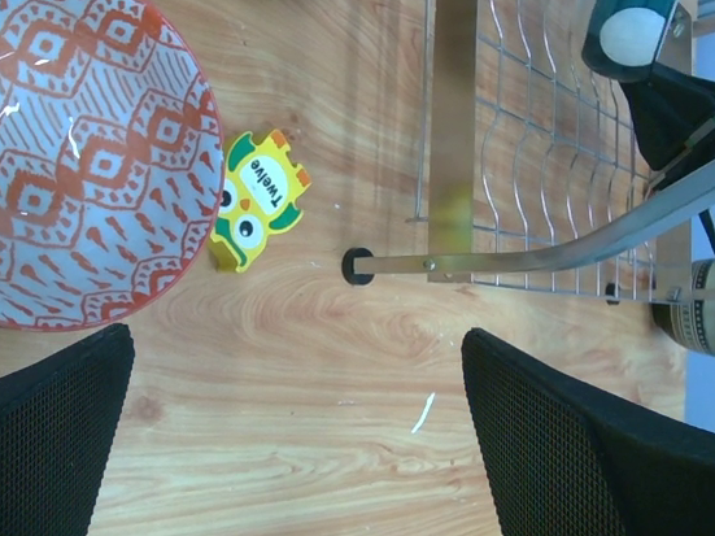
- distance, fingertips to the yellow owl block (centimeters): 15.0
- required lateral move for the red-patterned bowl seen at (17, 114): left
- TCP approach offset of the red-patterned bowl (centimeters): 9.1
